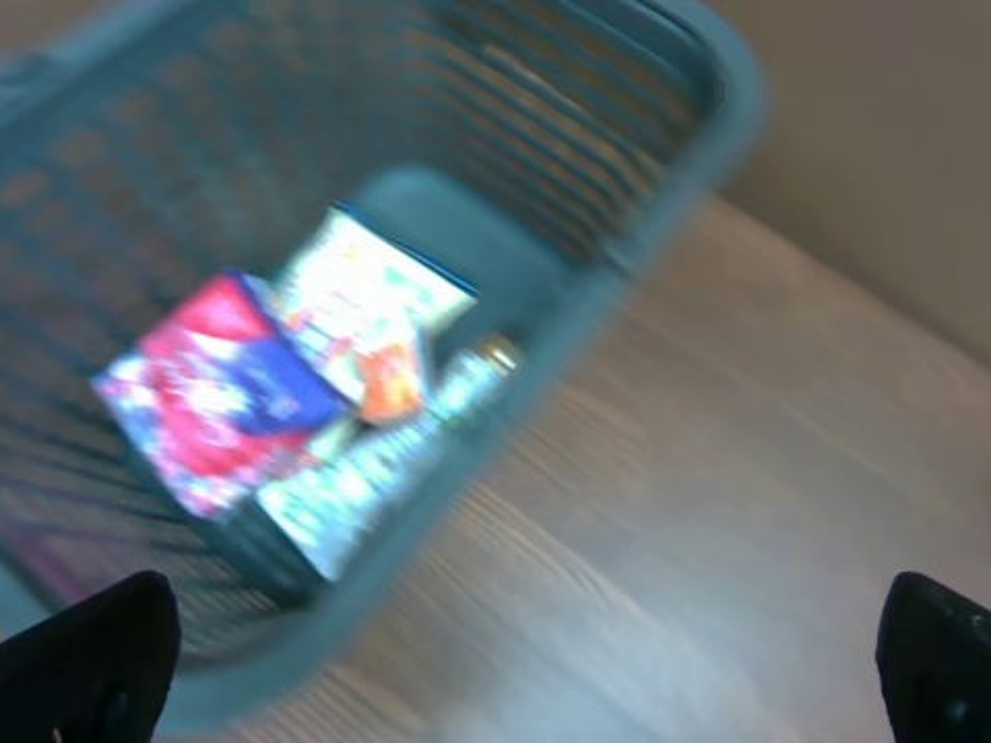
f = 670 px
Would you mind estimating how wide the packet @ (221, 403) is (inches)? Around 4.7 inches, I'd say.
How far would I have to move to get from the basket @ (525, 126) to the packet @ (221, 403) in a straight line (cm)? Estimated: 29.6 centimetres.
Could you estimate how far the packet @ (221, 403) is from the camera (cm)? Roughly 44.4 centimetres from the viewpoint.
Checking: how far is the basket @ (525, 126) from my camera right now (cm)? 50.8 centimetres or so.
